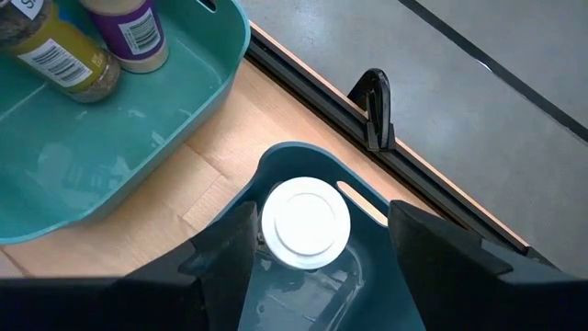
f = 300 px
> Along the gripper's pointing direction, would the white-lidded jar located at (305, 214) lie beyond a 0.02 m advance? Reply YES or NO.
YES
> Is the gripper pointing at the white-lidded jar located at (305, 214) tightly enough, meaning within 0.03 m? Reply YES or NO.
YES
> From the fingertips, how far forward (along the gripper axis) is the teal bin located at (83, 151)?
133 mm
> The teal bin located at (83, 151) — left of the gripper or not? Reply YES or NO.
YES
